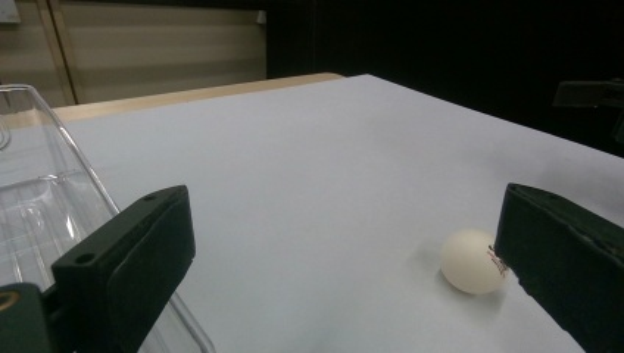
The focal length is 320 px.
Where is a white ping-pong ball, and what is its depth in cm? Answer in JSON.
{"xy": [473, 268], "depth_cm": 18.6}
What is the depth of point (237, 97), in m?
0.452
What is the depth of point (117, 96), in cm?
138.3
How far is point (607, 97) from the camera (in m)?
0.300
